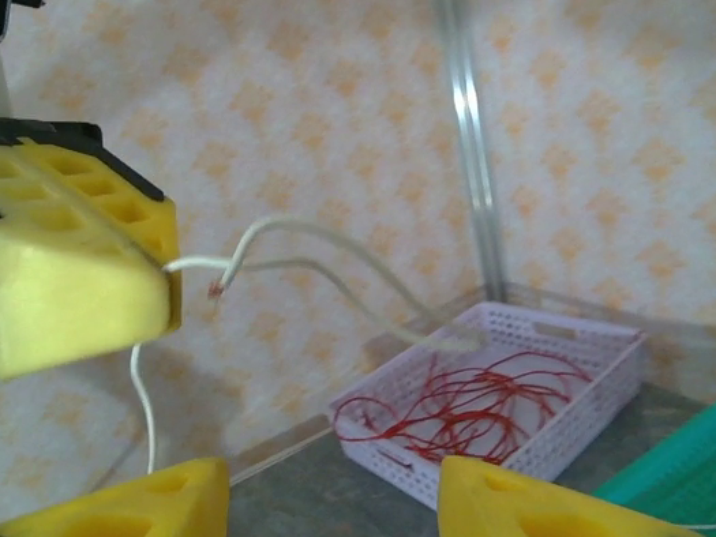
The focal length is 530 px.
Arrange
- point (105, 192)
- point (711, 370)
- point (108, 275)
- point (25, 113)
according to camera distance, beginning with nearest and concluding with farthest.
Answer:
point (108, 275)
point (105, 192)
point (25, 113)
point (711, 370)

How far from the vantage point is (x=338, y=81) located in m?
0.757

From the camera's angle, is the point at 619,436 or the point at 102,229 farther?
the point at 619,436

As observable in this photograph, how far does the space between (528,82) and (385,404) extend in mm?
483

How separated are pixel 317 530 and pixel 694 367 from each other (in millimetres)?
500

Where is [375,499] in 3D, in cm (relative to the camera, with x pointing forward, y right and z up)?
(61.1, 2.0, -26.8)

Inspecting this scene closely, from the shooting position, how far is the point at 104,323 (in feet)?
0.350

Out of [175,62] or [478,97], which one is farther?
[478,97]

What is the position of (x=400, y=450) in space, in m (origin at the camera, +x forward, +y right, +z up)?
(0.562, 0.044, -0.193)

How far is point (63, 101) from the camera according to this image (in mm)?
606

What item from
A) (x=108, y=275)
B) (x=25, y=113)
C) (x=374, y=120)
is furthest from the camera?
(x=374, y=120)

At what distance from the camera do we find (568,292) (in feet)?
2.682

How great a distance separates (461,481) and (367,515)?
56.9 centimetres

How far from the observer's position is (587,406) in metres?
0.590

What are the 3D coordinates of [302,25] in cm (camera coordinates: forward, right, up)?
(71.9, -7.6, 32.7)

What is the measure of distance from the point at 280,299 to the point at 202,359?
0.139 meters

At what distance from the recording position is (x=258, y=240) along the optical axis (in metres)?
0.745

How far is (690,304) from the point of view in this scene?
65.0 cm

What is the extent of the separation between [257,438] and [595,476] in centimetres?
46.8

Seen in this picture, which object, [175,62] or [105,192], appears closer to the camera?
[105,192]

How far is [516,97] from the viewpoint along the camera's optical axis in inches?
30.54

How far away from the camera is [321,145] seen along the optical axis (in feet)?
2.502

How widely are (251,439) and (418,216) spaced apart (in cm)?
43.3
